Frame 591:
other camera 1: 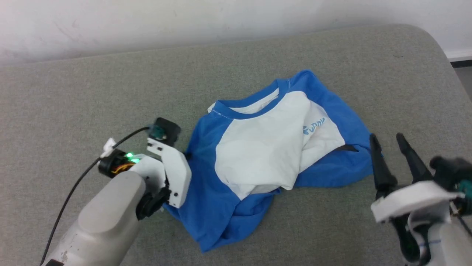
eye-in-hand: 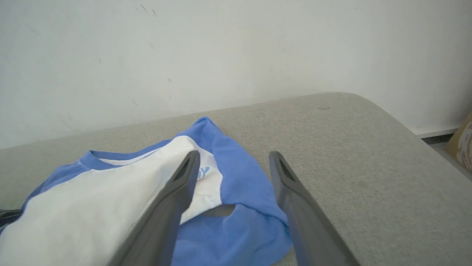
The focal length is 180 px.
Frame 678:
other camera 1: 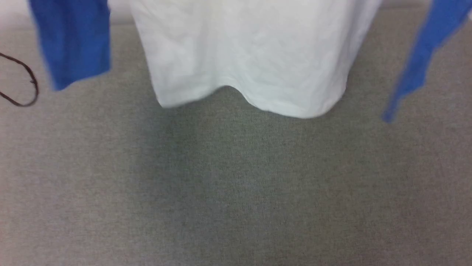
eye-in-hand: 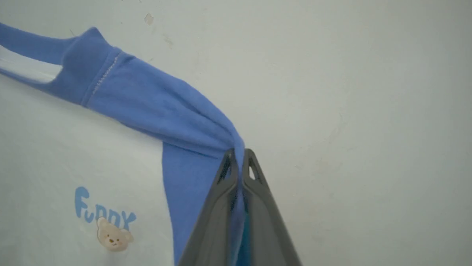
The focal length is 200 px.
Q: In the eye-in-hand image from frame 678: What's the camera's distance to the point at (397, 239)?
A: The camera sees the point at (397, 239) at a depth of 31.8 centimetres.
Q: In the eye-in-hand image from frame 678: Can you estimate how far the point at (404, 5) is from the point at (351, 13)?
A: The direct distance between the point at (351, 13) and the point at (404, 5) works out to 5.9 centimetres.
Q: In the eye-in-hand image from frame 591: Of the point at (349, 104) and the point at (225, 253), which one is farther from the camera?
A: Between the point at (225, 253) and the point at (349, 104), the object deeper in the scene is the point at (349, 104).
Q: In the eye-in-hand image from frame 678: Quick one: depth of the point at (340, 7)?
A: From where the picture was taken, the point at (340, 7) is about 18.8 centimetres away.
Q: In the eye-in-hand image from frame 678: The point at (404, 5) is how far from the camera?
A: The point at (404, 5) lies at roughly 18.5 centimetres from the camera.
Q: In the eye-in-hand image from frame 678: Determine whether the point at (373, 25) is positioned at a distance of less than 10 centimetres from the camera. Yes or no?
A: No
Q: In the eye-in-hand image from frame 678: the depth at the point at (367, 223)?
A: The point at (367, 223) has a depth from the camera of 32.2 centimetres.
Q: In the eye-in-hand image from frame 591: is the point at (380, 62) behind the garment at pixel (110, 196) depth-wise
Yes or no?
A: Yes
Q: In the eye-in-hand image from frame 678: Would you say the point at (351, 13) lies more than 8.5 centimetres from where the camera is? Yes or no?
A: Yes
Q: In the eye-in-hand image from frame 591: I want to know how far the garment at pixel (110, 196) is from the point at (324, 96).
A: Taking depth into account, the garment at pixel (110, 196) and the point at (324, 96) are 40.3 centimetres apart.
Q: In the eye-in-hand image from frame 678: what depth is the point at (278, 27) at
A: In camera coordinates, the point at (278, 27) has a depth of 20.1 centimetres.
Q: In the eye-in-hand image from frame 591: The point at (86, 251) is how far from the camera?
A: The point at (86, 251) is at a depth of 14.0 centimetres.
